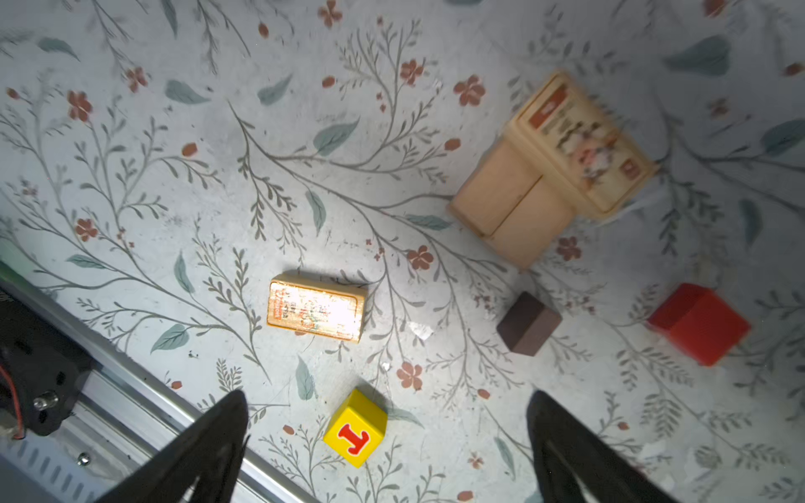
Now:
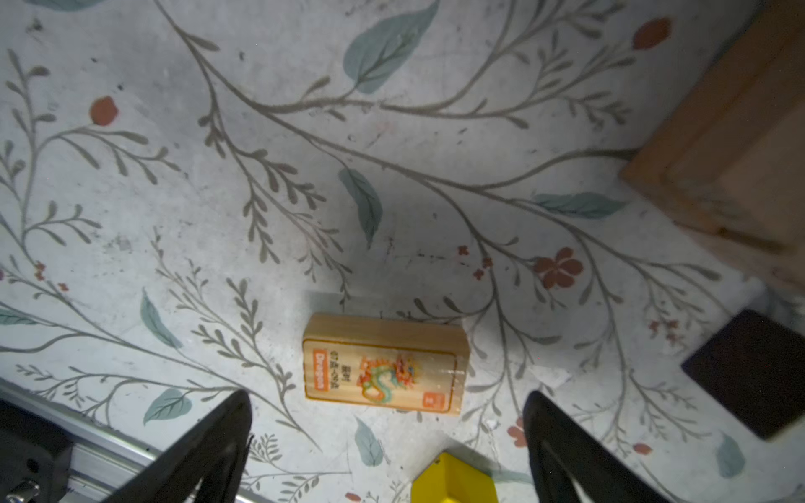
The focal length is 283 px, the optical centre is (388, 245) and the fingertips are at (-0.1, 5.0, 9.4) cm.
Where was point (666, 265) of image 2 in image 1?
[477, 261]
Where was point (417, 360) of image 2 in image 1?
[334, 300]
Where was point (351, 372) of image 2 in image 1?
[296, 307]
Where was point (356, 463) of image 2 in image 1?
[294, 396]
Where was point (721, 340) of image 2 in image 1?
[513, 310]
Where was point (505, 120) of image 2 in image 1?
[389, 175]
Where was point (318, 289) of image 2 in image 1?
[285, 259]
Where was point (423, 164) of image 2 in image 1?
[349, 192]
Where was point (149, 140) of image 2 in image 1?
[208, 166]
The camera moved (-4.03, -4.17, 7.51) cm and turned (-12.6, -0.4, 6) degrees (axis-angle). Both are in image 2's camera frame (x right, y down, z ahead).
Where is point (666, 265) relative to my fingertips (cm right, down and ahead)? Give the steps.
In image 1: (477, 261)
Lens distortion: small
Corrected for the turn = (477, 261) rotated by (12.6, 0.4, -6) degrees = (478, 189)
Disparity in x = 478 - 666 = -188 px
Pixels from centre = 478 - 388 = 90 px
Depth = (focal length * move right - pixels from centre * move ahead) / disparity = (283 * (-4.03) - 90 * 7.51) / (-188) = (-1140.49 - 675.9) / (-188) = -1816.39 / (-188) = 9.7 cm
Right of the camera = (x - centre x) * depth / focal length = (666 - 388) * 9.7 / 283 = 9.5 cm
Down from the camera = (y - centre y) * depth / focal length = (265 - 245) * 9.7 / 283 = 0.7 cm
From the fingertips = (right, down, depth) - fingertips = (9.5, 0.7, 9.7) - (-0.1, 5.0, 9.4) = (9.6, -4.3, 0.3) cm
Would the fingertips close on that exact spot? no
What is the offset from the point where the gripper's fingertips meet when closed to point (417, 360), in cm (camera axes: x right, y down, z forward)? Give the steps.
In image 1: (334, 300)
Lens distortion: small
Corrected for the turn = (334, 300) rotated by (12.6, 0.4, -6) degrees = (340, 242)
Disparity in y = 242 - 360 = -118 px
Pixels from centre = 242 - 245 = -3 px
Depth = (focal length * move down - pixels from centre * move ahead) / disparity = (283 * (-4.17) - (-3) * 7.51) / (-118) = (-1180.11 - (-22.53)) / (-118) = -1157.58 / (-118) = 9.8 cm
Right of the camera ≈ 1.0 cm
Down from the camera ≈ 3.7 cm
From the fingertips = (right, down, depth) - fingertips = (1.0, 3.7, 9.8) - (-0.1, 5.0, 9.4) = (1.1, -1.3, 0.4) cm
Would the fingertips close on that exact spot? maybe
